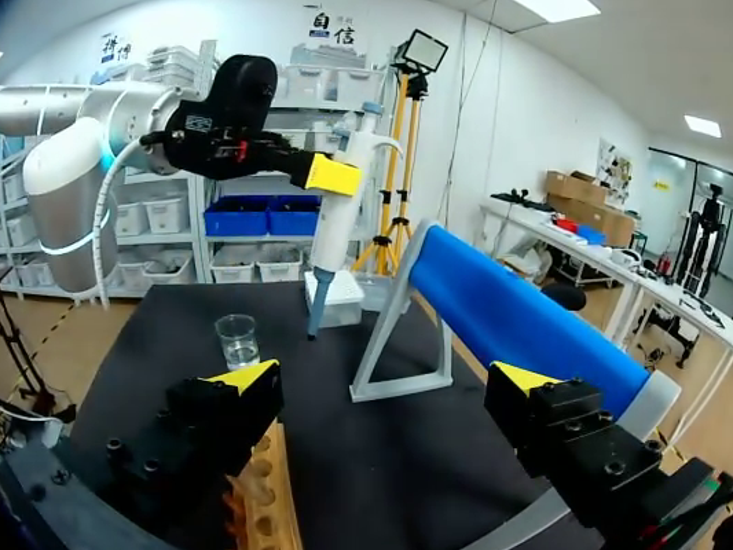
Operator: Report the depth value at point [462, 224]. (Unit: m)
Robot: 2.705 metres
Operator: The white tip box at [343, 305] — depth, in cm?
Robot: 56.5 centimetres
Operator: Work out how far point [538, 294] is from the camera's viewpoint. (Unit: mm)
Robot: 172 millimetres
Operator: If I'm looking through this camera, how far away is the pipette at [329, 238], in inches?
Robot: 9.6 inches
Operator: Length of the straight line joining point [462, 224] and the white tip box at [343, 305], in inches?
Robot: 95.3 inches
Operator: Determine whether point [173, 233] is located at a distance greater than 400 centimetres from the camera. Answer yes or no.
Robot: No
